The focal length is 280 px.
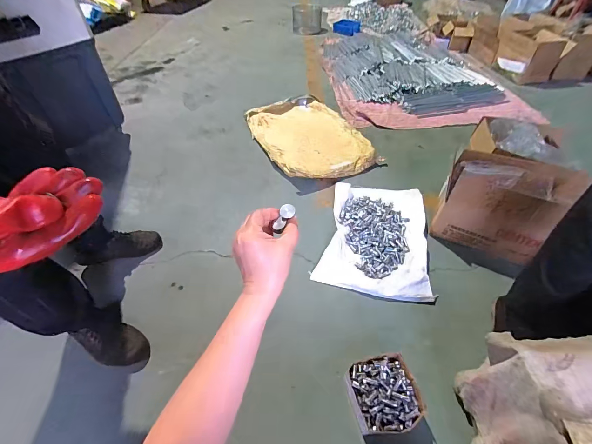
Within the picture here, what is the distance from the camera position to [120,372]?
768 millimetres

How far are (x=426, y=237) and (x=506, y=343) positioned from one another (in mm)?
564

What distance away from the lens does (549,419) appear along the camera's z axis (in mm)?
451

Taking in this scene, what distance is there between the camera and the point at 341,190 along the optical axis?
128.2 cm

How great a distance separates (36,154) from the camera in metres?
0.629

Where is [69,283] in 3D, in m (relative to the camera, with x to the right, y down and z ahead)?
(-0.584, 0.158, 0.733)

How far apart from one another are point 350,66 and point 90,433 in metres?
2.639

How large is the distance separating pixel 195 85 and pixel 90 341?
6.644 feet

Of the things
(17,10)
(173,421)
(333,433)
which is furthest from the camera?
(17,10)

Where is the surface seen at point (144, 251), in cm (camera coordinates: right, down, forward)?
(-56.4, 11.0, 105.6)

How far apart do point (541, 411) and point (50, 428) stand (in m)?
1.008

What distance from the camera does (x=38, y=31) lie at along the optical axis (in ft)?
3.866

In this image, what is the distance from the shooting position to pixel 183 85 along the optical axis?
222.0 centimetres

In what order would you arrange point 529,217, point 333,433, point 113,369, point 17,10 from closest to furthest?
point 333,433
point 113,369
point 529,217
point 17,10

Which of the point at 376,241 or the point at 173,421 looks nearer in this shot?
the point at 173,421

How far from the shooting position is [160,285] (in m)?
0.957

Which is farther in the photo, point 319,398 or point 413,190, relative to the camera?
point 413,190

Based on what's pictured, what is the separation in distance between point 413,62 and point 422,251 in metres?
1.998

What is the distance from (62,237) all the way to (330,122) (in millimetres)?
1640

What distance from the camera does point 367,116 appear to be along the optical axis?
1769 mm

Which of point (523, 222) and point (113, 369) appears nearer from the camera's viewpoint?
point (113, 369)

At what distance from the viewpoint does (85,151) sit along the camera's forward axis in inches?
57.89

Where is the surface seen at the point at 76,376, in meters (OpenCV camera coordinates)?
(-0.559, 0.392, 0.724)
